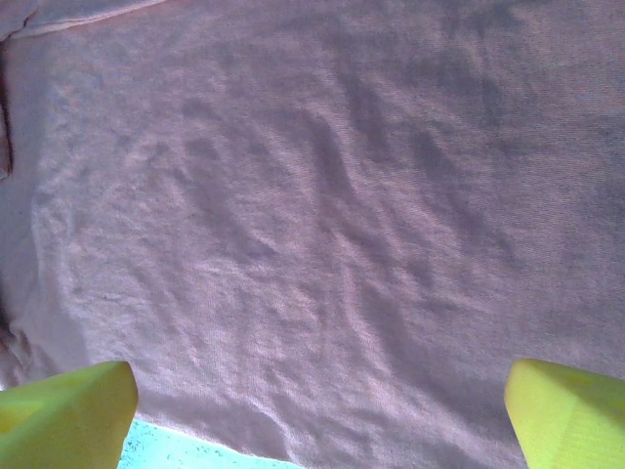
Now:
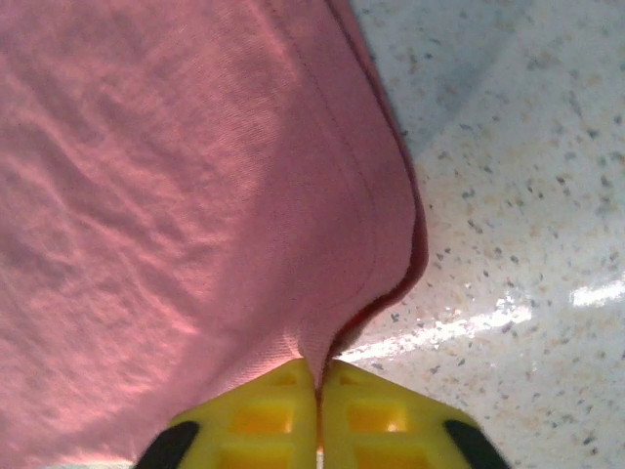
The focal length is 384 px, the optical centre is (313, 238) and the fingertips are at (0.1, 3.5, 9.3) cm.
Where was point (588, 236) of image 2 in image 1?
out of view
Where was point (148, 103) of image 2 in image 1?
[471, 164]
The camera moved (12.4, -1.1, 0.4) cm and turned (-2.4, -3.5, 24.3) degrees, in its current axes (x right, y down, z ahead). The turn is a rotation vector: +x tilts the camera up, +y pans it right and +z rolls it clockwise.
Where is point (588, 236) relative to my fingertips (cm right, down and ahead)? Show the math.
In image 1: out of view, so can't triangulate
Depth ≈ 10.7 cm
Right of the camera = (x - centre x) · depth / focal length = (588 - 313) · 10.7 / 384 = 7.7 cm
Down from the camera = (y - centre y) · depth / focal length = (236 - 238) · 10.7 / 384 = -0.1 cm
From the fingertips = (right, down, depth) - fingertips = (7.7, -0.1, 10.7) - (0.1, 3.5, 9.3) = (7.6, -3.6, 1.4) cm
Would closing now pinch that exact spot? no
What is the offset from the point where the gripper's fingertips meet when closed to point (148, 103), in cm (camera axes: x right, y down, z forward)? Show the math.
In image 1: (471, 164)
Lens distortion: small
With the camera's turn undone = (471, 164) rotated by (2.4, 3.5, -24.3) degrees = (451, 80)
Disparity in x = 451 - 148 = 303 px
Pixels from centre = 451 - 313 = 138 px
Depth = (focal length · move right - pixels from centre · move ahead) / disparity = (384 · 12.4 - 138 · 0.4) / 303 = (4761.6 - 55.2) / 303 = 4706.4 / 303 = 15.5 cm
Right of the camera = (x - centre x) · depth / focal length = (148 - 313) · 15.5 / 384 = -6.7 cm
Down from the camera = (y - centre y) · depth / focal length = (103 - 238) · 15.5 / 384 = -5.4 cm
From the fingertips = (right, down, depth) - fingertips = (-6.7, -5.4, 15.5) - (0.1, 3.5, 9.3) = (-6.8, -8.9, 6.2) cm
Would closing now pinch that exact spot? no
